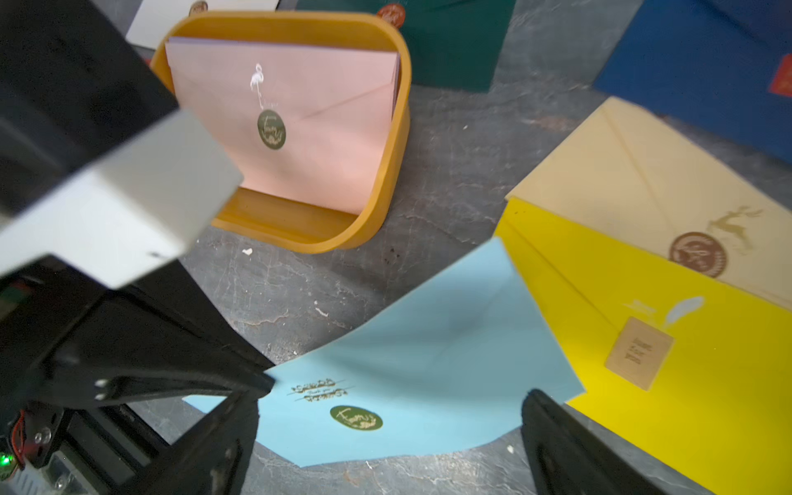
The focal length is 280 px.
[request] Figure out the distance from the fingertips to the pink envelope at (300, 129). Measure in cm. Number only.
[reply] 21.2
[request] Say whether the storage box at (391, 140) is less than 33 cm from the pincer tips. True or false?
[reply] True.
[request] If you want to line up with the yellow envelope at (708, 385), is it a left or a right move?
[reply] right
[request] you need to point at the beige envelope at (642, 180) - up or down in your camera picture?
[reply] up
